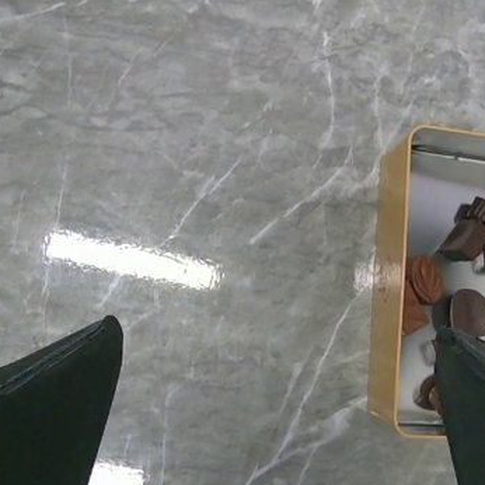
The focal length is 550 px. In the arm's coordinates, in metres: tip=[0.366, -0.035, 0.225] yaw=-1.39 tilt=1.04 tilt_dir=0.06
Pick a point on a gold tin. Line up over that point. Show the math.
Gold tin: pixel (391, 299)
Spot straight below the gripper: (222, 343)
Gap right in the picture ≈ 0.101 m
Gap up in the picture ≈ 0.028 m
Picture right, in the arm's axes = (cos(yaw), sin(yaw)) = (cos(-1.39), sin(-1.39)) = (0.180, -0.984)
Picture up, in the arm's axes = (-sin(yaw), cos(yaw)) = (0.984, 0.180)
Move = gap right × picture right + gap up × picture up = 0.101 × (0.180, -0.984) + 0.028 × (0.984, 0.180) = (0.046, -0.094) m
Target = tip + move = (0.366, -0.035) + (0.046, -0.094) = (0.412, -0.129) m
Distance to move = √(0.046² + (-0.094)²) = 0.105 m
Already lined up (within 0.02 m)? 0.105 ≥ 0.02, so no
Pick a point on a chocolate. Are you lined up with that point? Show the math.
Chocolate: pixel (468, 314)
Spot straight below the gripper: (222, 343)
Gap right in the picture ≈ 0.159 m
Gap up in the picture ≈ 0.021 m
Picture right, in the arm's axes = (cos(yaw), sin(yaw)) = (cos(-1.39), sin(-1.39)) = (0.180, -0.984)
Picture up, in the arm's axes = (-sin(yaw), cos(yaw)) = (0.984, 0.180)
Move = gap right × picture right + gap up × picture up = 0.159 × (0.180, -0.984) + 0.021 × (0.984, 0.180) = (0.049, -0.153) m
Target = tip + move = (0.366, -0.035) + (0.049, -0.153) = (0.415, -0.188) m
Distance to move = √(0.049² + (-0.153)²) = 0.161 m
Lined up (within 0.02 m)? 0.161 ≥ 0.02, so no
